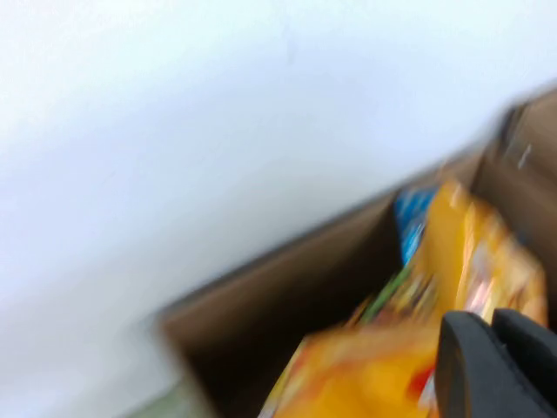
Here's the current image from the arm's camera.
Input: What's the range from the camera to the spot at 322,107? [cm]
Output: It's roughly 33.2 centimeters from the lens.
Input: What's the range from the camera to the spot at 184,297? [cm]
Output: It's roughly 39.6 centimeters from the lens.
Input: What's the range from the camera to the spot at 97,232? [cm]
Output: It's roughly 30.6 centimeters from the lens.
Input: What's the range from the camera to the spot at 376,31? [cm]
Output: It's roughly 31.3 centimeters from the lens.
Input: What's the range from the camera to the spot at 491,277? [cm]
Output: It's roughly 39.8 centimeters from the lens.
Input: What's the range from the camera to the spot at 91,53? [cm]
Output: It's roughly 23.2 centimeters from the lens.
